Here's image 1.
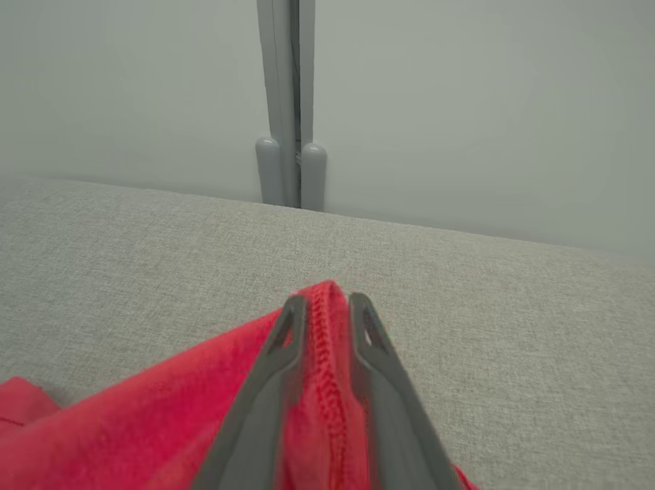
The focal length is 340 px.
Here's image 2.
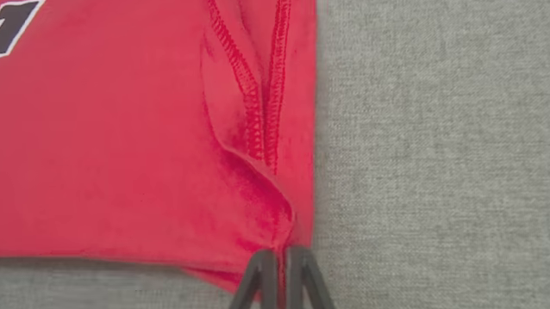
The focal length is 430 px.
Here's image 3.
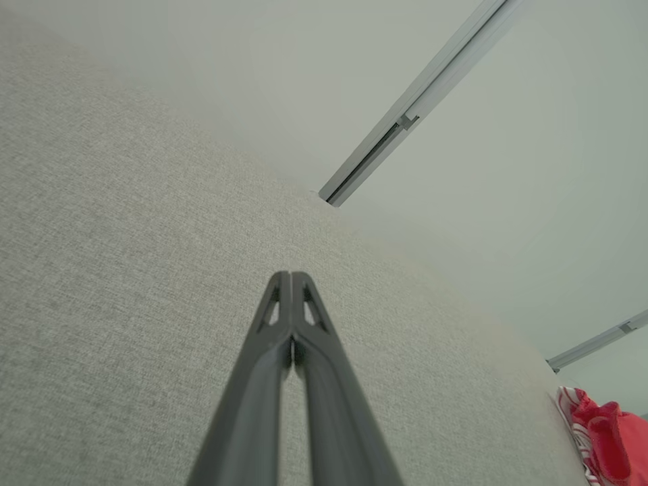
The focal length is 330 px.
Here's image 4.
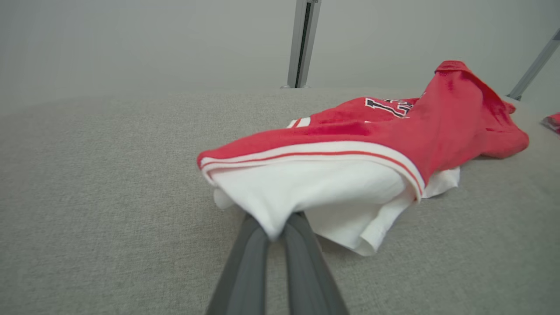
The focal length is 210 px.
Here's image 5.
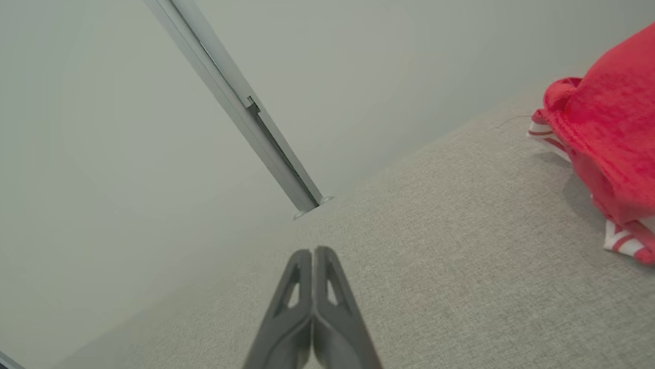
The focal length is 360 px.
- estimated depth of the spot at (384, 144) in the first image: 0.51 m.
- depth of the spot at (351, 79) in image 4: 0.74 m.
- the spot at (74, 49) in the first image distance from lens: 0.47 m.
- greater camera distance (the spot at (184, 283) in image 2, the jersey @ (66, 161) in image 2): The jersey @ (66, 161) in image 2.
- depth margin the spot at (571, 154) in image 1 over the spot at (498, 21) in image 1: 0.09 m.
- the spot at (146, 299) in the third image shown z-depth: 0.17 m.
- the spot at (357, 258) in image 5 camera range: 0.30 m.
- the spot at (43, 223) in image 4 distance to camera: 0.15 m.
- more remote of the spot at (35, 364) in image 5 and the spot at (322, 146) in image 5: The spot at (35, 364) in image 5.
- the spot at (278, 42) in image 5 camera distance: 0.69 m.
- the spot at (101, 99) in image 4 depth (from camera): 0.31 m.
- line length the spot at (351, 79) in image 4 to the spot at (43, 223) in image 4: 0.80 m.
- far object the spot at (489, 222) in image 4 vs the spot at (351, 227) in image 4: The spot at (489, 222) in image 4.
